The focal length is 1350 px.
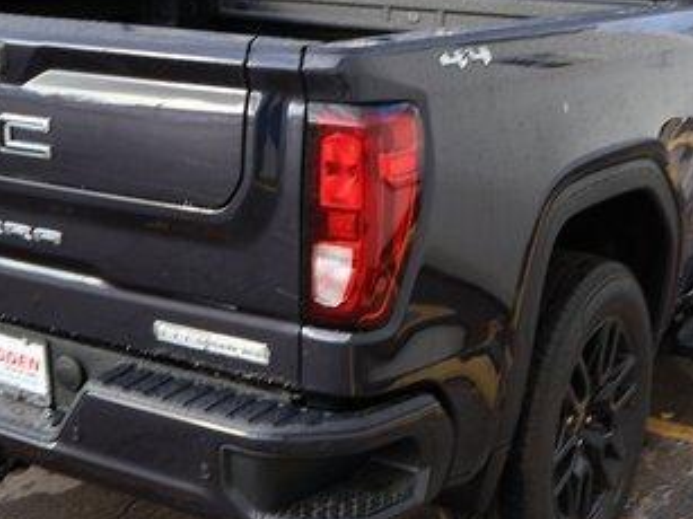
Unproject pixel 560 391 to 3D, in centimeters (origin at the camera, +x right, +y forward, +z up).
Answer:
(53, 335, -32)

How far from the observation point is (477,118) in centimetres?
287

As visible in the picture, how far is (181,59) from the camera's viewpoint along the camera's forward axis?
2685 mm

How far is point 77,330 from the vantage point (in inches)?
118

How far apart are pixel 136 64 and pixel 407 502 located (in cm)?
106

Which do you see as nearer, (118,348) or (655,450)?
(118,348)

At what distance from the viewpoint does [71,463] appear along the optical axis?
2983 millimetres

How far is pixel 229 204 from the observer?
2.70 metres

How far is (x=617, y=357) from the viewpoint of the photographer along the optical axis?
3.72 metres

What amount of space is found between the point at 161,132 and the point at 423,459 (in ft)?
2.89

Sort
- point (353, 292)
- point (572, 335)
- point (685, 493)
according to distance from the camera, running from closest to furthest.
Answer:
point (353, 292), point (572, 335), point (685, 493)

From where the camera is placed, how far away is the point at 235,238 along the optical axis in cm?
272

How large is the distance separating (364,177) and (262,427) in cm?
54

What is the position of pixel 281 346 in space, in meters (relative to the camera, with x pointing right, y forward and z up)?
(-0.13, 2.71, -0.17)

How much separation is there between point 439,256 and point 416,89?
0.36m

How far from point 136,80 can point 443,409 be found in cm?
95

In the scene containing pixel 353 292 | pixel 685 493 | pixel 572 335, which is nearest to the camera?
pixel 353 292

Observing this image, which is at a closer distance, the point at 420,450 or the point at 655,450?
the point at 420,450

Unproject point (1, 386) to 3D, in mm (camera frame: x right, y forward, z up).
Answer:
(-805, 3169, -296)

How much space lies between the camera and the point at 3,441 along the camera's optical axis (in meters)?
3.08

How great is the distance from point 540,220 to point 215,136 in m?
0.85

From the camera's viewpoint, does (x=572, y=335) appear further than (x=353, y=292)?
Yes

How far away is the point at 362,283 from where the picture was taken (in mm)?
2650
